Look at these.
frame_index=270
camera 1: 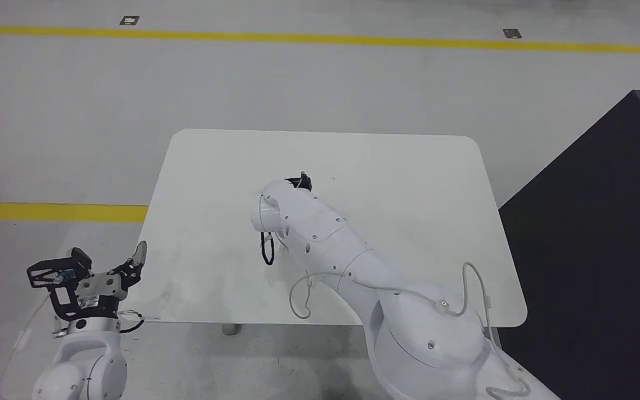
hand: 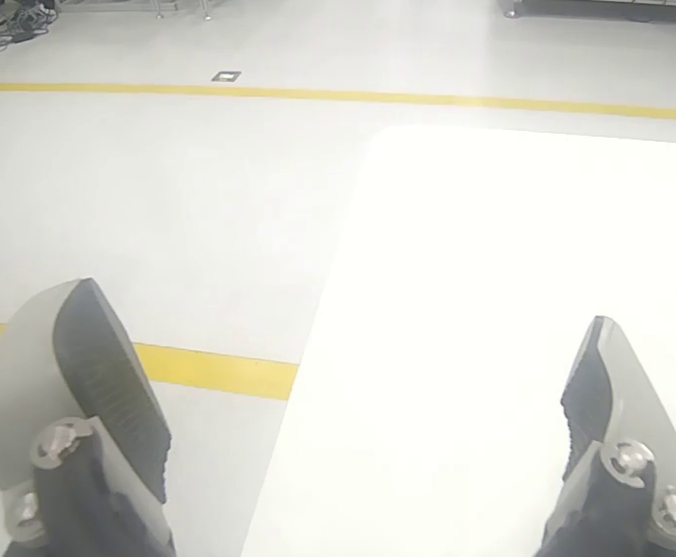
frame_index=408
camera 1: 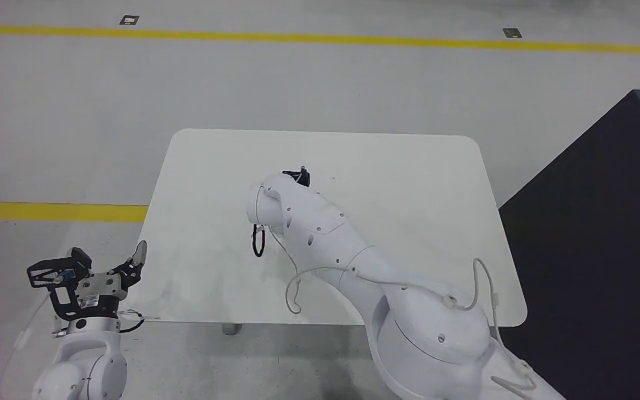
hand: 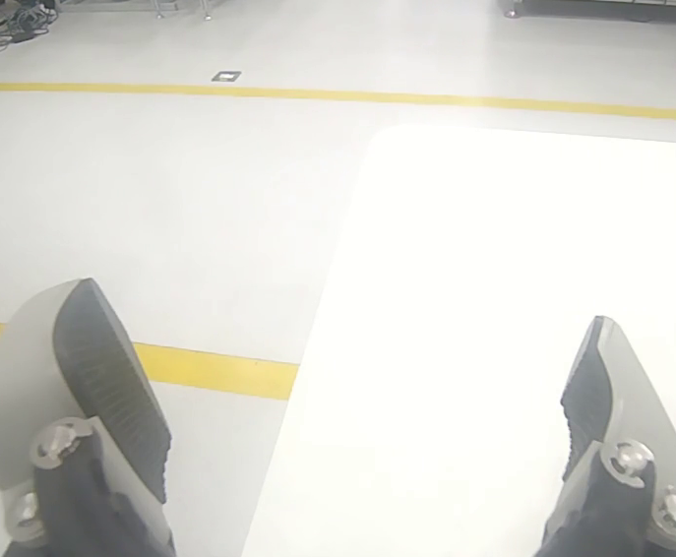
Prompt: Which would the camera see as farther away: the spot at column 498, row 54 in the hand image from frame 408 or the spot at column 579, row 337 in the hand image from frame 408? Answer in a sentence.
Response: The spot at column 498, row 54 in the hand image from frame 408, it's more distant.

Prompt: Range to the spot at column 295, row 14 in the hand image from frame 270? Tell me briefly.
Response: 306.3cm.

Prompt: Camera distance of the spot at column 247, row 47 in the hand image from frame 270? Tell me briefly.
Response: I'd estimate 268.0cm.

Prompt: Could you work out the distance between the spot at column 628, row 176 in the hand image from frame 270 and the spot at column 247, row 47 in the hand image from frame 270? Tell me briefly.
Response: About 262.5cm apart.

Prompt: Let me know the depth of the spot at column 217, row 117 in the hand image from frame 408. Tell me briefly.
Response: Around 212.2cm.

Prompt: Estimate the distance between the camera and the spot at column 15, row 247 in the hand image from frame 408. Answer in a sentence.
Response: The spot at column 15, row 247 in the hand image from frame 408 sits about 158.0cm away.

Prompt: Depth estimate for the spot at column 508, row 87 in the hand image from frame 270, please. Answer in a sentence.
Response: The spot at column 508, row 87 in the hand image from frame 270 sits about 216.4cm away.

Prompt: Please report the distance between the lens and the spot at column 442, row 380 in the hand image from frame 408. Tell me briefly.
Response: Around 32.4cm.

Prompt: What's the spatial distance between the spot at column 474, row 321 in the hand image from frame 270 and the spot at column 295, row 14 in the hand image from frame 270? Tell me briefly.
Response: Approximately 322.8cm.

